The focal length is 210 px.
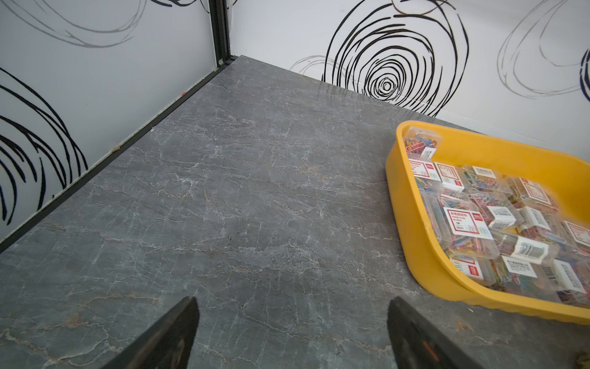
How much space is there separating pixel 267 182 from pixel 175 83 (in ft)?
1.08

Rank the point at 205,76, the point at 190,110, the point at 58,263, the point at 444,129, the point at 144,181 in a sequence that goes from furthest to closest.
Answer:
the point at 205,76
the point at 190,110
the point at 444,129
the point at 144,181
the point at 58,263

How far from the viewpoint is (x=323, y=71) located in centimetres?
54.0

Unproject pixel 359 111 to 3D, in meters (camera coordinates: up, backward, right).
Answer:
(0.156, -0.459, 0.148)

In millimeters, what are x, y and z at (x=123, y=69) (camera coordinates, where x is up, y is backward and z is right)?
(178, -336, -276)

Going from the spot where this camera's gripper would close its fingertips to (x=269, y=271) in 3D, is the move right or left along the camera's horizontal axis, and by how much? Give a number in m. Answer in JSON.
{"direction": "left", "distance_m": 0.027}

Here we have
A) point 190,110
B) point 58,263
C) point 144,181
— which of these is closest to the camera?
point 58,263

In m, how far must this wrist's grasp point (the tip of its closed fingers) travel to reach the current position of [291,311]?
0.14

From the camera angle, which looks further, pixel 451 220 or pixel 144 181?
pixel 144 181

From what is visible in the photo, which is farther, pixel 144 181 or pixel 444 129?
pixel 444 129

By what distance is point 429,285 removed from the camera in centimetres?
22.6

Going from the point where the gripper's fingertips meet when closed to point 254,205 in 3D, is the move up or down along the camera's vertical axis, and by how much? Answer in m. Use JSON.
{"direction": "up", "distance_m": 0.026}

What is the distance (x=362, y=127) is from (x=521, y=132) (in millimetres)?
417

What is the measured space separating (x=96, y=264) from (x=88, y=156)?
0.656 ft

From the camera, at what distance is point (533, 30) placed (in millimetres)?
391

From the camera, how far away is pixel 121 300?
0.20 m

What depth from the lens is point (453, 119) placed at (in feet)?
1.73

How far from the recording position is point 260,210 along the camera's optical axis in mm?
276

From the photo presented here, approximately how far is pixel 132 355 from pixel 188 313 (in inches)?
0.99

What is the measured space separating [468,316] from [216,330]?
27.8 centimetres

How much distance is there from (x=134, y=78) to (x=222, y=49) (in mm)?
265

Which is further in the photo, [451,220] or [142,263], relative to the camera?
[451,220]

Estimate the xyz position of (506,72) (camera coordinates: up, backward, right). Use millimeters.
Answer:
(229, -440, 457)

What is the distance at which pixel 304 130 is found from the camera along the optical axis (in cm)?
39.0

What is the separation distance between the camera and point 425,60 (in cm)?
46.9

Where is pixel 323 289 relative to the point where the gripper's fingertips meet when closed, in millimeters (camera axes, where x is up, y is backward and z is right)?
(-57, -135, 34)

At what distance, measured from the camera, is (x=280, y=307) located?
21.4 centimetres
